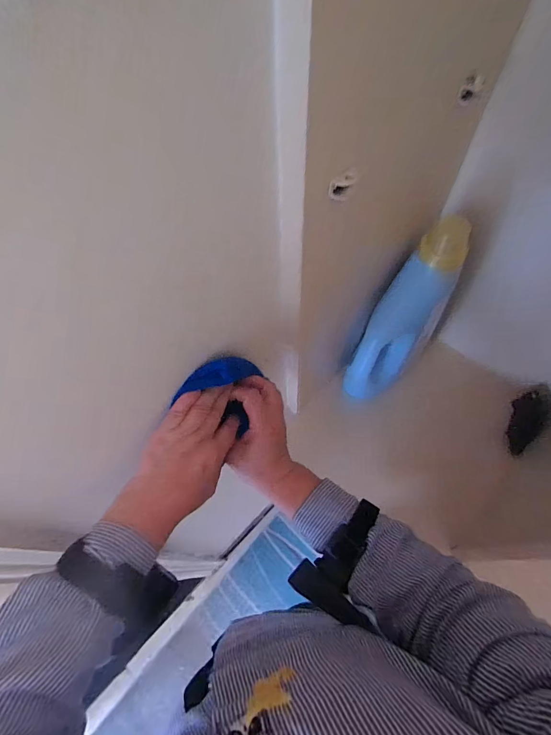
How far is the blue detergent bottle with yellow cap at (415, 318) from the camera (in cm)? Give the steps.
Opposite edges: (456, 214), (364, 400)
Physical span ≈ 32.6 cm
Apparent span = √((456 − 364)² + (400 − 214)²) = 208 px
Focal length ≈ 370 px
Distance = focal length × physical span ÷ apparent span = 370 × 32.6 ÷ 208 = 58.0 cm
